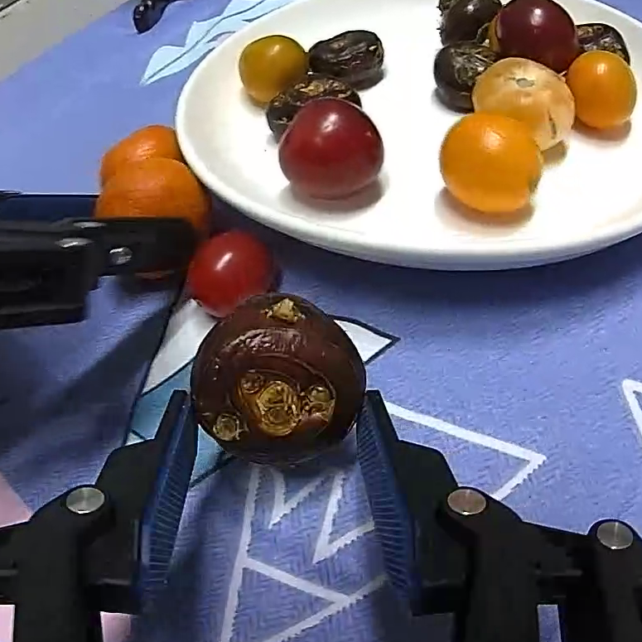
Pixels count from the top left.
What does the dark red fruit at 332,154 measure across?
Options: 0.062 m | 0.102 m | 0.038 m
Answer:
0.038 m
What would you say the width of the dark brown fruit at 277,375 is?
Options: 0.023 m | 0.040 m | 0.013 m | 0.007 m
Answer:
0.040 m
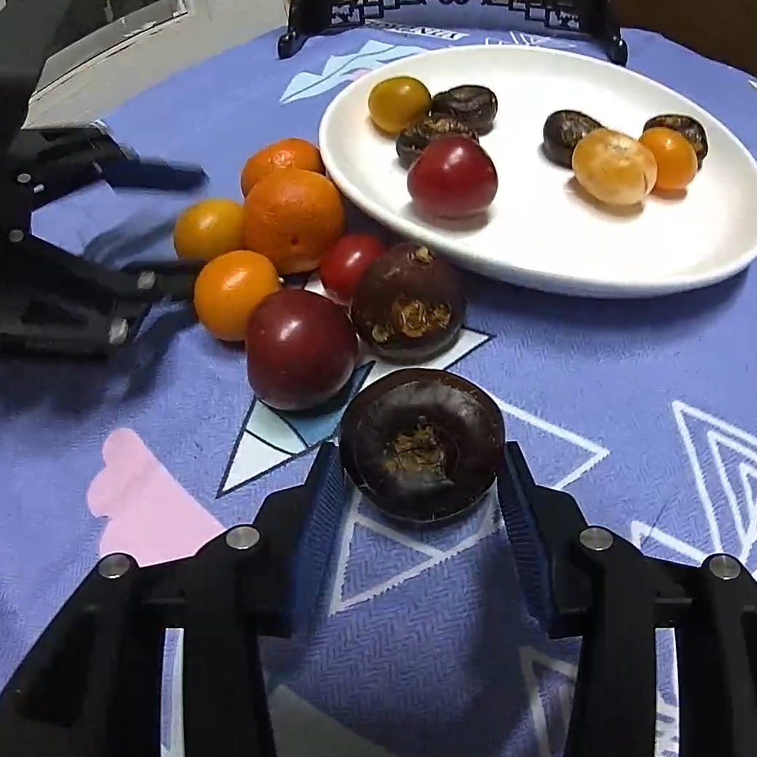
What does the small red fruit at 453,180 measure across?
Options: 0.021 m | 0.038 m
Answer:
0.038 m
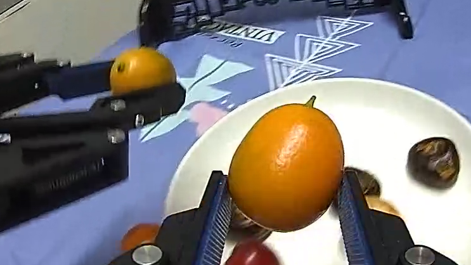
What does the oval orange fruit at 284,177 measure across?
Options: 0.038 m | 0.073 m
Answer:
0.038 m
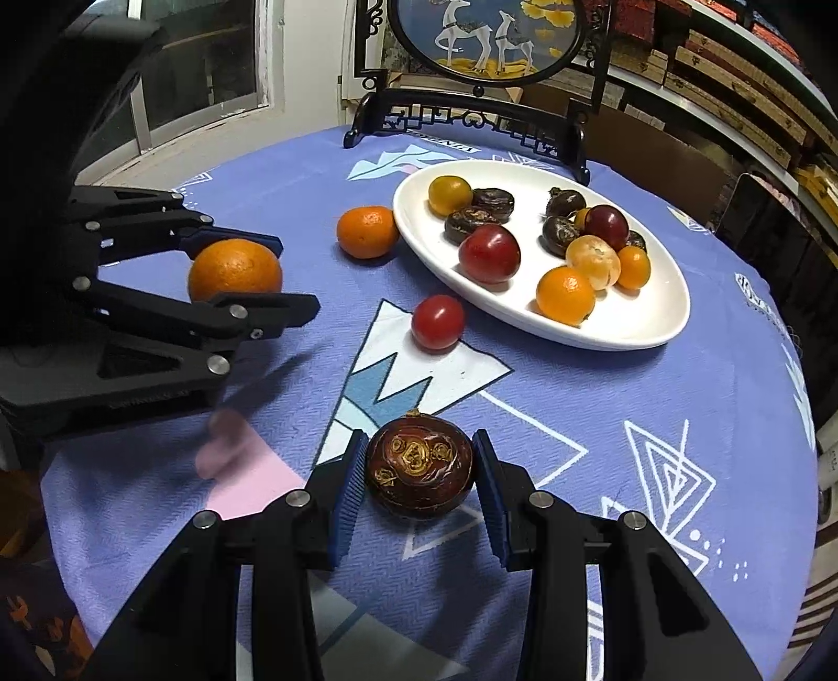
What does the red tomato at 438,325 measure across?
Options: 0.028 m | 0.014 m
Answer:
0.028 m
